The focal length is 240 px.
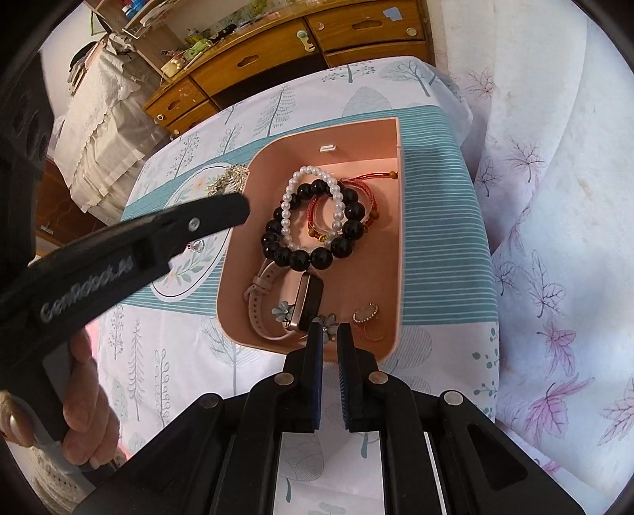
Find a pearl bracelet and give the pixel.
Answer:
(287, 206)

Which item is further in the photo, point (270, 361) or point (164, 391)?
point (164, 391)

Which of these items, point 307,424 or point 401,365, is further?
point 401,365

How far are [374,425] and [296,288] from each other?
0.14m

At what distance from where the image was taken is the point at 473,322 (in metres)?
0.14

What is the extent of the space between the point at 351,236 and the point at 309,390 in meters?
0.11

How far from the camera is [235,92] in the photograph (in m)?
0.71

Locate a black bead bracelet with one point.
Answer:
(349, 228)

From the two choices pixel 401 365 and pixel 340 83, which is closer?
pixel 401 365

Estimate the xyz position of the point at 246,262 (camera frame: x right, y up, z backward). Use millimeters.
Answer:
(-67, 9, -192)

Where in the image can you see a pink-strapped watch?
(305, 301)

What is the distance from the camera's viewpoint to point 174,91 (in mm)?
641

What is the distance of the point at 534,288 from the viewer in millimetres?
235

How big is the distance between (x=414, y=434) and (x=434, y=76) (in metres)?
0.43

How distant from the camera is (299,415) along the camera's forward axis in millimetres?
69

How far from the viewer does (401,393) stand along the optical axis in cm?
7.0

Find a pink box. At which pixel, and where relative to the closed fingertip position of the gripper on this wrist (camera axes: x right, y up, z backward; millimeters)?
(234,317), offset (-72, 3, -44)

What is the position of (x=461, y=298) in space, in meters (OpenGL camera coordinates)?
(0.093, -0.018, -0.152)

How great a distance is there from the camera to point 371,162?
0.679 feet

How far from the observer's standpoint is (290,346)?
0.16m

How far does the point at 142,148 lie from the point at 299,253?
1.29m
